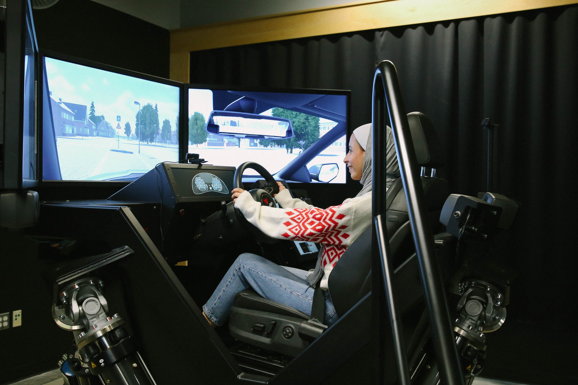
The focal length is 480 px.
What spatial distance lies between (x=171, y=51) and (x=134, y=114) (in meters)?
1.53

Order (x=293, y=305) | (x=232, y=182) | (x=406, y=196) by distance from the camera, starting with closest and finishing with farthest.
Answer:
(x=406, y=196), (x=293, y=305), (x=232, y=182)

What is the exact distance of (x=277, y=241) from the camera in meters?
1.96

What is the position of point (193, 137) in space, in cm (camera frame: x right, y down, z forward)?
(-68, -39, 344)

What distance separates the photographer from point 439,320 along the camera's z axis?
0.63 m

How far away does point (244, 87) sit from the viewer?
3.51 m

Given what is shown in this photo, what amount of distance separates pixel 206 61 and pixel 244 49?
0.39 m

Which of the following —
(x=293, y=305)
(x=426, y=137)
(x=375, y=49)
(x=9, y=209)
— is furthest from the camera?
(x=375, y=49)

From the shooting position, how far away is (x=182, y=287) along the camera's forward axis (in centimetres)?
149

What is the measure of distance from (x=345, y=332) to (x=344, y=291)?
199 millimetres

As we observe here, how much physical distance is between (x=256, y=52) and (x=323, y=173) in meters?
1.26

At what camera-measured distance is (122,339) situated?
1447mm

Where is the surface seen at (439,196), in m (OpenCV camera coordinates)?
(0.53, 0.01, 1.69)

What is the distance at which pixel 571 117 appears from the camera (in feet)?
10.2

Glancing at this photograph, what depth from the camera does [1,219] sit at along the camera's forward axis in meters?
1.28

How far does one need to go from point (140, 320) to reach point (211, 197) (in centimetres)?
66

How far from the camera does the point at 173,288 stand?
1479 millimetres

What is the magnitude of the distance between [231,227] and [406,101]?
1998 millimetres

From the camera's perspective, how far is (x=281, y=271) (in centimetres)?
199

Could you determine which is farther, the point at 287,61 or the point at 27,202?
the point at 287,61

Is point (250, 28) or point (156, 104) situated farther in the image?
point (250, 28)

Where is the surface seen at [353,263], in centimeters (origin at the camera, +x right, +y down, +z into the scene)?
(21, 23, 158)

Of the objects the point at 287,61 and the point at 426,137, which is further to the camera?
the point at 287,61
